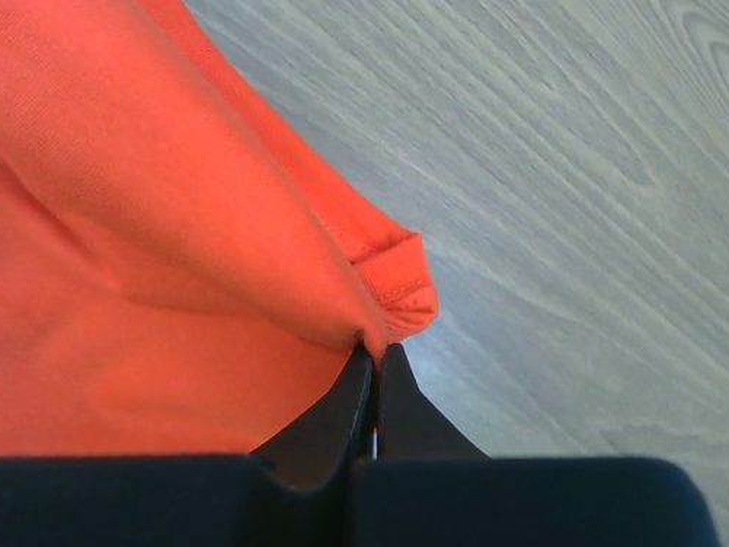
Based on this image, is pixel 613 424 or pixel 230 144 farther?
pixel 613 424

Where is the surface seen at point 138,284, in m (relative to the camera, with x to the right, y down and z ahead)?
(-0.066, 0.003, 0.172)

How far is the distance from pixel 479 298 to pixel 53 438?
15.9cm

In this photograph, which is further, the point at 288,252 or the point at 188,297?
the point at 188,297

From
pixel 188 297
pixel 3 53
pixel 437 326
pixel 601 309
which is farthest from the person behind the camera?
pixel 601 309

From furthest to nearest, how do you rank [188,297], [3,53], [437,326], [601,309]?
[601,309] → [437,326] → [188,297] → [3,53]

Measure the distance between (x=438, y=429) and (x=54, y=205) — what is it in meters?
0.127

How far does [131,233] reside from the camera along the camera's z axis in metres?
0.159

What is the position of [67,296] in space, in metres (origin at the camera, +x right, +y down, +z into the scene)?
(-0.088, 0.007, 0.175)

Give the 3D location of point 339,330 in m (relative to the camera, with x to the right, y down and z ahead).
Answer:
(-0.006, 0.015, 0.155)

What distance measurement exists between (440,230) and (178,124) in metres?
0.115

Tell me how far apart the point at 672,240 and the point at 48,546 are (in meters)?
0.284

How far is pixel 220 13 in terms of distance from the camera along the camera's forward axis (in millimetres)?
208

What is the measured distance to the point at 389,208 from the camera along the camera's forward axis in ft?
0.742

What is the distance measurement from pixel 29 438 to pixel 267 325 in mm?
80

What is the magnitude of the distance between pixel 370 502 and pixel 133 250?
0.147m

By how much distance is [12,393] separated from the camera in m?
0.178

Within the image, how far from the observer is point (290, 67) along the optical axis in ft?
0.705

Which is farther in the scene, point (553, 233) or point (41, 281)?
point (553, 233)

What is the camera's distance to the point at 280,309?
157 millimetres

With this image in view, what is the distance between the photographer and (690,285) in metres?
0.265

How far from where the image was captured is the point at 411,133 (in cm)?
22.7

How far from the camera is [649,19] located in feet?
0.836
